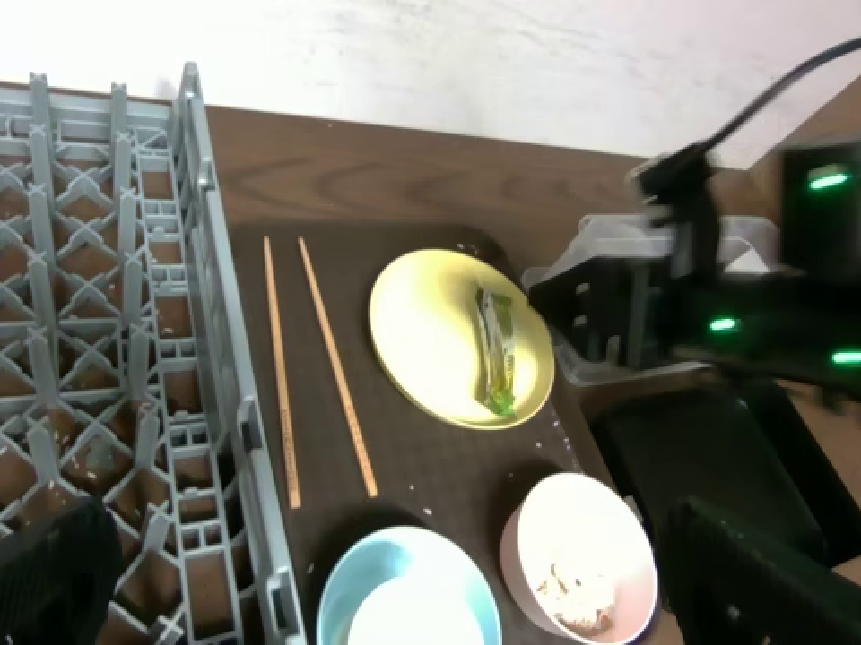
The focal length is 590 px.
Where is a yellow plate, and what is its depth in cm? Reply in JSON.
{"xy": [422, 301], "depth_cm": 54.7}
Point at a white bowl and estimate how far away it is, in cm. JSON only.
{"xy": [574, 518], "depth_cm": 46.0}
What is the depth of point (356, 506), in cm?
42.1
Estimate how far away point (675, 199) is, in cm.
33.7
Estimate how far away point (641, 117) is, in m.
0.79
